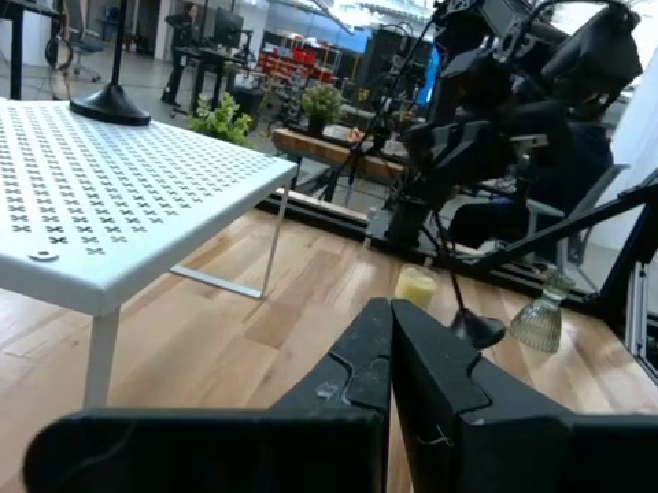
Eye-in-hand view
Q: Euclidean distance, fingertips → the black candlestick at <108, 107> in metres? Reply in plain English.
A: About 0.40 metres straight-line.
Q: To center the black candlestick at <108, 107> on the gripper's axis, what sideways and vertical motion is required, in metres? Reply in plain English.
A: It's 0.23 metres left and 0.04 metres up.
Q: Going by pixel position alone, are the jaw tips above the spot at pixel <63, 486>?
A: Yes.
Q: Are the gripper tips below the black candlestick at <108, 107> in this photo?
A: Yes.
